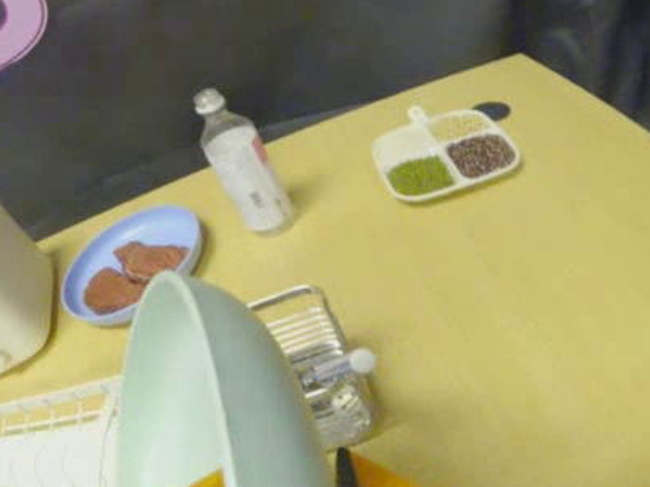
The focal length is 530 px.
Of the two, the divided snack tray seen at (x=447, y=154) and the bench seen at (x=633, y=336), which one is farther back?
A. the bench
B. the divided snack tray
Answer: B.
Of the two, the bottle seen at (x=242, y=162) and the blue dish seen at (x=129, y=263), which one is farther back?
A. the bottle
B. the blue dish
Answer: B.
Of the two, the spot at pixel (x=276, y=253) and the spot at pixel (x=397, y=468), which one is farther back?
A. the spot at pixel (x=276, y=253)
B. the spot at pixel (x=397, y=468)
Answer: A.
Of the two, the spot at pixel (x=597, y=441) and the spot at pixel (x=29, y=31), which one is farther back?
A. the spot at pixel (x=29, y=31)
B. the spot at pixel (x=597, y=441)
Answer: A.
